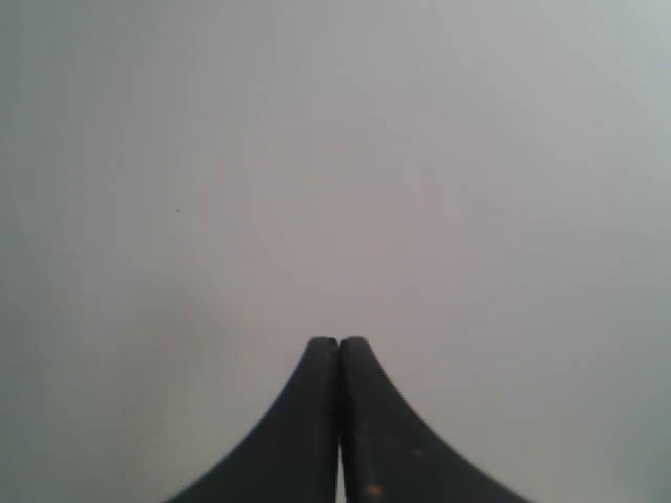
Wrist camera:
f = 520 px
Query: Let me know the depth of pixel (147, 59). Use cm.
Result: 51.5 cm
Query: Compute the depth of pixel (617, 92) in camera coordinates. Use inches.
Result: 21.6 in
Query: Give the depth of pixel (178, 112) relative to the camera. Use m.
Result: 0.523 m
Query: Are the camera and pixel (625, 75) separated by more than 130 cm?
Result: no
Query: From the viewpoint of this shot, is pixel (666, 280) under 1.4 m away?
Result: yes
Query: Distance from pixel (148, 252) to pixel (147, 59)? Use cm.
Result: 19.3 cm
